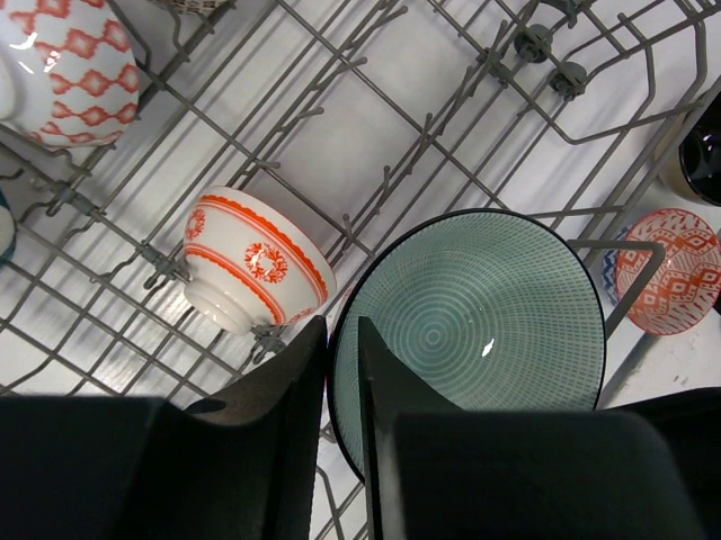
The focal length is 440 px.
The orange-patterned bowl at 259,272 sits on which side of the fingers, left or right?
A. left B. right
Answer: A. left
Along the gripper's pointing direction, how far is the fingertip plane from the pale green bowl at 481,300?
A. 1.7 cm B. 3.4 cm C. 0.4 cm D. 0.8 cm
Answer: B. 3.4 cm
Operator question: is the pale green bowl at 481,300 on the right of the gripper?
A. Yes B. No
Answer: A. Yes
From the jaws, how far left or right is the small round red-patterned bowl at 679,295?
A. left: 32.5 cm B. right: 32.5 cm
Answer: B. right: 32.5 cm
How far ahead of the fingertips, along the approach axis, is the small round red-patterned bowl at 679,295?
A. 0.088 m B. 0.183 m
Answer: B. 0.183 m
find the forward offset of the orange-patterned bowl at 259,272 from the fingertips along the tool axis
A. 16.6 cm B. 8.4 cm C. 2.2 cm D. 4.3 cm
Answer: B. 8.4 cm
